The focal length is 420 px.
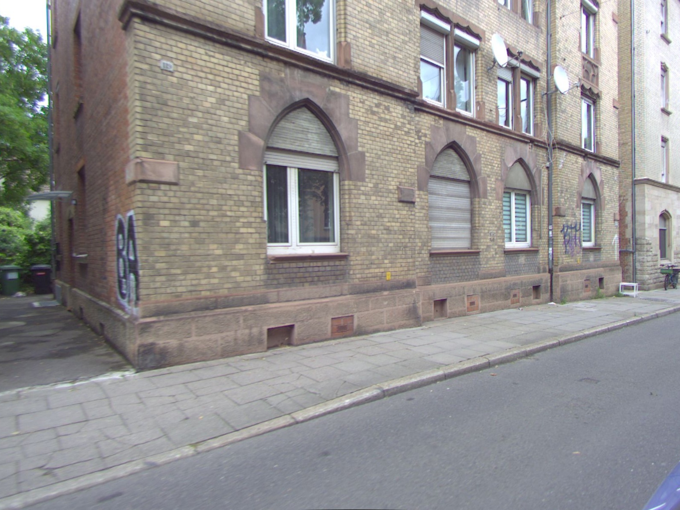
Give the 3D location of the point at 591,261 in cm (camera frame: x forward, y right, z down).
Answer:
(1403, 857, 21)

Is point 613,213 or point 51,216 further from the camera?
point 613,213

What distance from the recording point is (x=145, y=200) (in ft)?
18.1

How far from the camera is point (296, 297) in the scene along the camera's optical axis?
22.7 feet

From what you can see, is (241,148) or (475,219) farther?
(475,219)

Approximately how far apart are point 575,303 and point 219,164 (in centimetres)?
1112

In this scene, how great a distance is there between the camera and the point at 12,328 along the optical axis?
883cm

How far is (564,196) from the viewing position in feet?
42.0

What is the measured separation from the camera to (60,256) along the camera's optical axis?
12.6 meters

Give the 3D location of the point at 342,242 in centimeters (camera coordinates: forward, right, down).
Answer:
(769, 5, -22)

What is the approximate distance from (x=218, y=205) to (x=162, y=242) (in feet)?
2.99

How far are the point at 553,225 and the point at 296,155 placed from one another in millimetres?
9211

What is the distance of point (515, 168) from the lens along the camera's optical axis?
38.6 feet

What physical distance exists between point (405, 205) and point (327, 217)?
5.29ft

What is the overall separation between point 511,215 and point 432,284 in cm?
434

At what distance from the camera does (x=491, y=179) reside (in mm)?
10790

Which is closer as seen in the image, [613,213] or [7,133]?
[613,213]

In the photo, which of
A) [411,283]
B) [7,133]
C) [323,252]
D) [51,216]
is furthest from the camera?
[7,133]

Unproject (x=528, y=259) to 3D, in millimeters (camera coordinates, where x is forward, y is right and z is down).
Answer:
(11988, 5430, 116)

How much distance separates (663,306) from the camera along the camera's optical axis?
11.8 m

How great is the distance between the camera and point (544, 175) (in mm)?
12568

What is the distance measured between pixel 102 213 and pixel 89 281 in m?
2.02

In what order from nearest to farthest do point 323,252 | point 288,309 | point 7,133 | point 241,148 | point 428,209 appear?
1. point 241,148
2. point 288,309
3. point 323,252
4. point 428,209
5. point 7,133
